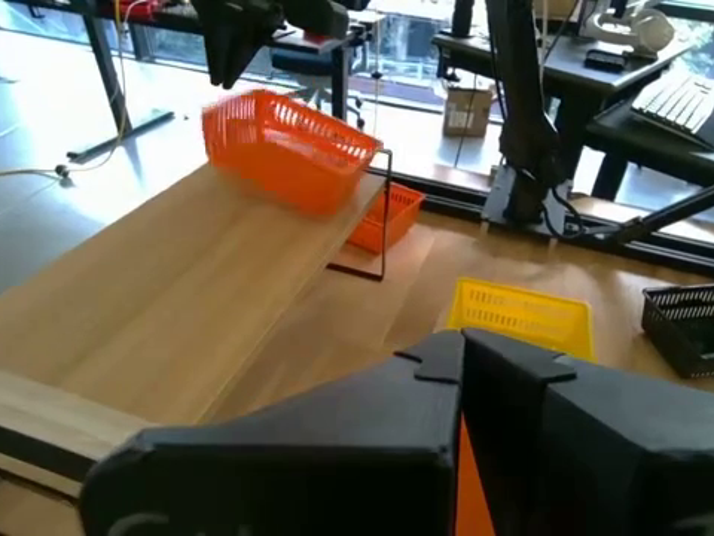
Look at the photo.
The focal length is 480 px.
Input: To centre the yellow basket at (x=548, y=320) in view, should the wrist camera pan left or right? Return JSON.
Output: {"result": "right"}
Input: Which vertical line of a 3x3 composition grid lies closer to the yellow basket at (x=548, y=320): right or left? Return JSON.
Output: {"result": "right"}
